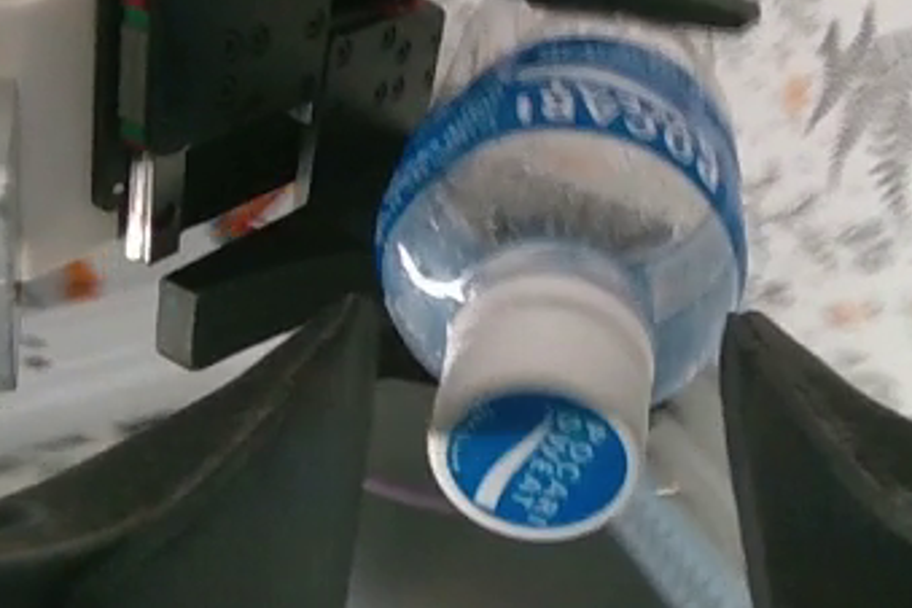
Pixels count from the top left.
How wide is the blue label at [539, 461] where the fingers would close on it?
about 0.024 meters
Is the Pocari Sweat bottle or the blue label at [539, 461] the nearer one?
the blue label
